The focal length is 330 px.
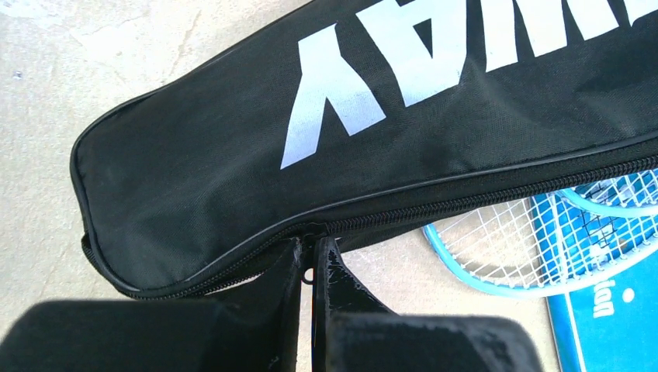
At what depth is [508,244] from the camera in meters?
0.220

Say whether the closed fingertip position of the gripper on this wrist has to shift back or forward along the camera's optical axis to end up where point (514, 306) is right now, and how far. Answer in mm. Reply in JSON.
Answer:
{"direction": "forward", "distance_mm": 86}

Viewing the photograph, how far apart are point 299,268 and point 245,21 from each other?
128mm

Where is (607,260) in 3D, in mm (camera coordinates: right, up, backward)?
(188, -49, -226)

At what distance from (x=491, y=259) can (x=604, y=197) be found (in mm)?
85

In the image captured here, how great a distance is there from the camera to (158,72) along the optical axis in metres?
0.161

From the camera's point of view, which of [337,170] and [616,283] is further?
[616,283]

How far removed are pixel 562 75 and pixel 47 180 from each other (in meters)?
0.240

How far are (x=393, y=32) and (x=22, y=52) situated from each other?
0.168 m

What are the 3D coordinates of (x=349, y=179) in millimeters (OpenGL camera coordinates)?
(6, 4, -139)

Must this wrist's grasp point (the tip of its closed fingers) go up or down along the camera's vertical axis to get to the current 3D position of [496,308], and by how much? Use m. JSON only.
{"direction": "down", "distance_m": 0.058}

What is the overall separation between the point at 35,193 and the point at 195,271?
95 mm

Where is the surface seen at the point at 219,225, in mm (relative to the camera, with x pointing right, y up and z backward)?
(-49, -15, -141)

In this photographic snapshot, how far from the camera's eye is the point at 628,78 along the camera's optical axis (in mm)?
136

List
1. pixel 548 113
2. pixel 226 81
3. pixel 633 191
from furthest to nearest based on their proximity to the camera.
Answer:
pixel 633 191, pixel 226 81, pixel 548 113

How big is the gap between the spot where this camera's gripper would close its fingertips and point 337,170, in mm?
35

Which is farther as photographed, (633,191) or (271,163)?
(633,191)

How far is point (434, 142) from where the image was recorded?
138 mm

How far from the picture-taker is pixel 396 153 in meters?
0.139

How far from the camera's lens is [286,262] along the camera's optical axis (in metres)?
0.112

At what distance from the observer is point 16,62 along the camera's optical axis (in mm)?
149

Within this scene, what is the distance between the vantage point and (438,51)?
0.146 metres

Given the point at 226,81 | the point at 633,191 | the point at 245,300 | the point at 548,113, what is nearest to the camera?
the point at 245,300

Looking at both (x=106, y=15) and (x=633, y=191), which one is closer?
(x=106, y=15)

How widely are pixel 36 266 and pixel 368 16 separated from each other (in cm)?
20.3

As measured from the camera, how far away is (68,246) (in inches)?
6.54

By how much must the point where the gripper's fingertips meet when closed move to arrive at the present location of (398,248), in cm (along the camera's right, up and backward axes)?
(4.7, -1.1, -5.8)
